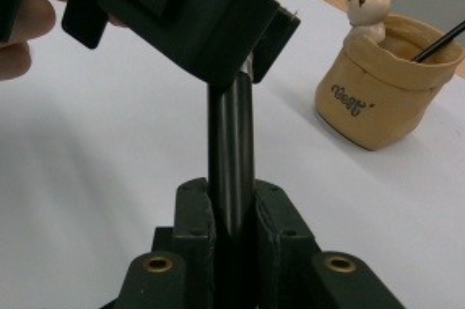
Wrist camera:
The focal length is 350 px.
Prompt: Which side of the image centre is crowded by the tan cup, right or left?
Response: right

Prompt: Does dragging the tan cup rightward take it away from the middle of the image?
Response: yes

